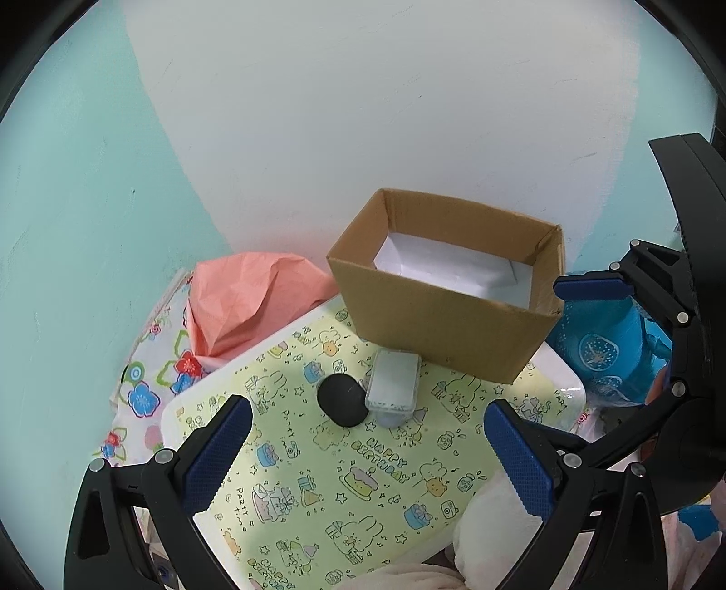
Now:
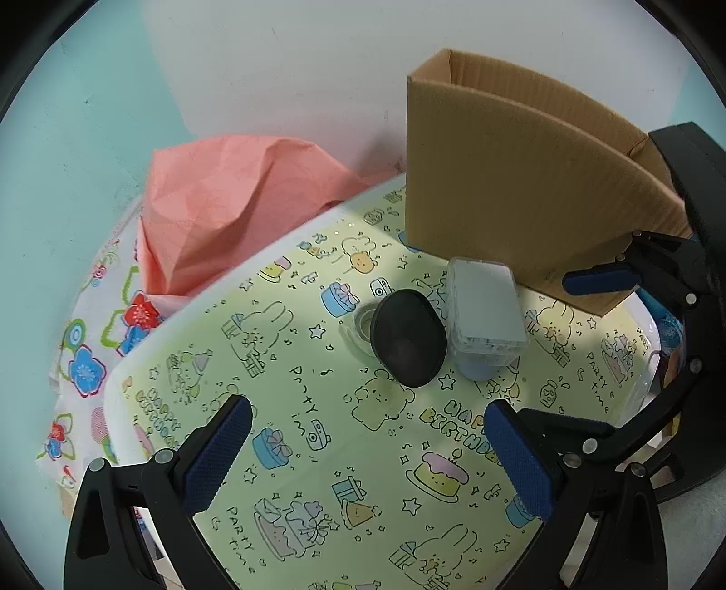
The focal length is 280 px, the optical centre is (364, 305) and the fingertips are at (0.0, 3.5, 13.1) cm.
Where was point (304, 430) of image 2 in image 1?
[286, 446]
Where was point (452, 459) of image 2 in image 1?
[368, 473]
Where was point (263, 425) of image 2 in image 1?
[264, 441]
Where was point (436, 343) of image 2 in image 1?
[358, 403]
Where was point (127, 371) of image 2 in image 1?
[180, 403]
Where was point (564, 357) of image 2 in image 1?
[465, 415]
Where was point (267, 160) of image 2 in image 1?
[273, 272]
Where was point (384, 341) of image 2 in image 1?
[329, 400]
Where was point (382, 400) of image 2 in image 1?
[330, 434]
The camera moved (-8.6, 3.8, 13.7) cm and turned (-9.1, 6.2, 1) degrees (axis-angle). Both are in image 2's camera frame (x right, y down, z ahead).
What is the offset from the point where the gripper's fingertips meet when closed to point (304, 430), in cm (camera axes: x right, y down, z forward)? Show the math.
Match in image 1: (286, 446)
Lens distortion: too large to triangulate
Estimated depth: about 17.8 cm
Right of the camera: about -4.1 cm
Down from the camera: about 8.7 cm
Offset = (right, down, depth) - fingertips = (-4.1, 8.7, 17.8) - (0.0, 3.5, 13.1) = (-4.1, 5.2, 4.7) cm
Between the fingers? no
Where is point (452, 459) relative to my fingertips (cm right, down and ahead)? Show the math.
Match in image 1: (368, 473)
Lens distortion: too large to triangulate
Estimated depth: about 17.3 cm
Right of the camera: about 6.4 cm
Down from the camera: about 11.1 cm
Offset = (right, down, depth) - fingertips = (6.4, 11.1, 17.3) - (0.0, 3.5, 13.1) = (6.4, 7.6, 4.2) cm
Between the fingers? no
